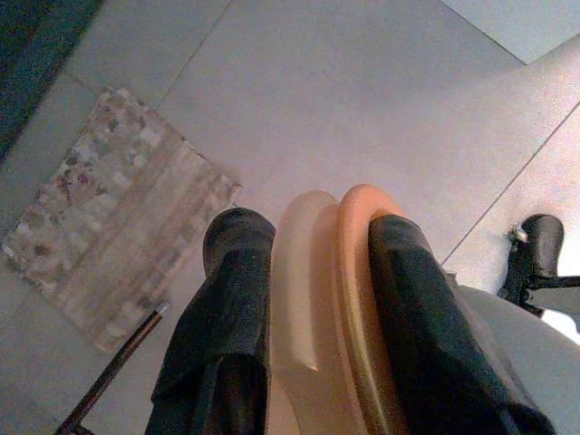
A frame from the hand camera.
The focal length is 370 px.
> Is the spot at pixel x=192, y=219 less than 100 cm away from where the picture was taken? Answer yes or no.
yes
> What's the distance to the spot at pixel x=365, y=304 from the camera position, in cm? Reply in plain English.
From the lens, the spot at pixel x=365, y=304 is about 6.7 cm away.
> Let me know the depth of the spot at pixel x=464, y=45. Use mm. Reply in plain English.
In this image, the depth of the spot at pixel x=464, y=45 is roughly 615 mm.
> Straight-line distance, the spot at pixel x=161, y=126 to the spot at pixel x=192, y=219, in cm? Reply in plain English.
The 3D distance between the spot at pixel x=161, y=126 and the spot at pixel x=192, y=219 comes to 18.2 cm.
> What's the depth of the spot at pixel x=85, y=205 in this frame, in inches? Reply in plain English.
The range from the camera to the spot at pixel x=85, y=205 is 27.6 in.
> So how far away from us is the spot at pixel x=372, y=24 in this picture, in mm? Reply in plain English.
From the lens, the spot at pixel x=372, y=24 is about 631 mm away.
